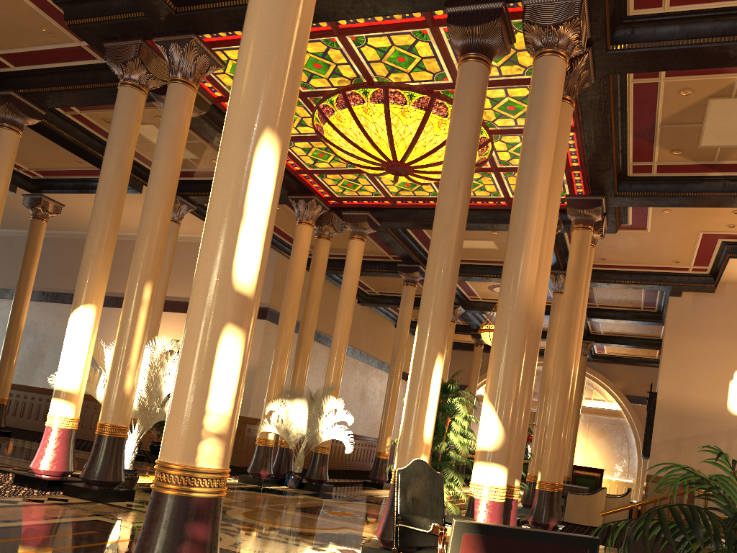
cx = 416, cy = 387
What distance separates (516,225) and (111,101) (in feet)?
24.8

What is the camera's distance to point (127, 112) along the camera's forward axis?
8.28 metres

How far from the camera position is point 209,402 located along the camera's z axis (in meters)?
3.12

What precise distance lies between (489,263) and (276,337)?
6460mm

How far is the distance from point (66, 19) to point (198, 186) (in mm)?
5561

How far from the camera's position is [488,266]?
16.5 meters

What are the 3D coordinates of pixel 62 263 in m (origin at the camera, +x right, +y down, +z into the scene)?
(-11.24, -3.93, 19.72)

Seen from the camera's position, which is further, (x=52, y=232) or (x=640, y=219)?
(x=52, y=232)

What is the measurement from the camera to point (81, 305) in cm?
801

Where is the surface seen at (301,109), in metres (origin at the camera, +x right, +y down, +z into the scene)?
(-1.91, -4.42, 9.93)

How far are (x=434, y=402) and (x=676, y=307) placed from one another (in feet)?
38.2

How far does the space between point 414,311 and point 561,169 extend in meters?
16.5

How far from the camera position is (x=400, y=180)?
1089 cm

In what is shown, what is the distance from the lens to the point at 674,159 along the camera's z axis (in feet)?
32.2

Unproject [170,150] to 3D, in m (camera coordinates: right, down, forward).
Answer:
(-3.19, -3.01, 7.95)

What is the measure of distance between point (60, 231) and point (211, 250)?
20.1m

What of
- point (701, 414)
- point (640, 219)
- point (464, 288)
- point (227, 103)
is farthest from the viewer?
point (464, 288)

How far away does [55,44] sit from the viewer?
913cm

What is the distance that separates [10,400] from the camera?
64.3ft

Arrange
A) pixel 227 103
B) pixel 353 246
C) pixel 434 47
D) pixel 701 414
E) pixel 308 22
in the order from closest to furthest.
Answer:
pixel 308 22 → pixel 434 47 → pixel 227 103 → pixel 353 246 → pixel 701 414

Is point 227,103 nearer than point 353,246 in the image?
Yes

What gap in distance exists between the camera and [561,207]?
12123mm

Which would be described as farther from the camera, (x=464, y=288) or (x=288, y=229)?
(x=464, y=288)
